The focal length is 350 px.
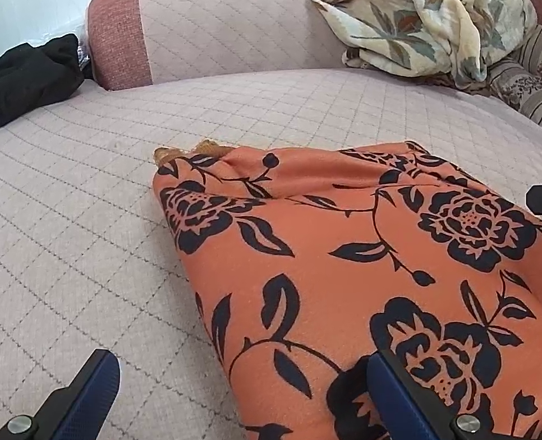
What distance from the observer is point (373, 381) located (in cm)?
10.1

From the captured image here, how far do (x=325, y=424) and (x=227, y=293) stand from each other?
0.067 m

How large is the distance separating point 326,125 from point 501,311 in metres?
0.282

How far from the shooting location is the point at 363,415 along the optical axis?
0.100 metres

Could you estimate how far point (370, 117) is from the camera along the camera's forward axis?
1.309 ft

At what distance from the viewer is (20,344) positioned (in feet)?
0.512

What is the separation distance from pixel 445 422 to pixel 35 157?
0.411m

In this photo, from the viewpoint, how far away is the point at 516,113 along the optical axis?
498 millimetres

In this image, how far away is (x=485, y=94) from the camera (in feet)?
1.769

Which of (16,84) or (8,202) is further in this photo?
(16,84)

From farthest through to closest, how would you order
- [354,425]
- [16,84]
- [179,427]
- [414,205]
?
1. [16,84]
2. [414,205]
3. [179,427]
4. [354,425]

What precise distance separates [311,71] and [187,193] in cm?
42.1

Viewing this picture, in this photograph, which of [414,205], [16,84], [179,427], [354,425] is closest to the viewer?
[354,425]

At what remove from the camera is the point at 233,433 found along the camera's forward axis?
135 mm

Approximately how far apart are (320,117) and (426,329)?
307mm

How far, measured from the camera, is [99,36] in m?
0.435

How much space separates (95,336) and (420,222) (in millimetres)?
195

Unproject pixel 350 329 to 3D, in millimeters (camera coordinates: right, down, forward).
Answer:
(31, 41, 123)

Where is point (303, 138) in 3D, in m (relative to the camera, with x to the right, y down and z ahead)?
(0.034, -0.084, 0.346)

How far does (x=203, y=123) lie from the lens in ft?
1.194

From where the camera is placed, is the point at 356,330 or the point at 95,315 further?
the point at 95,315

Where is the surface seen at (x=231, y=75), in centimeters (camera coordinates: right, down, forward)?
(-5.7, -22.7, 50.3)

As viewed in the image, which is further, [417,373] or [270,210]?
[270,210]
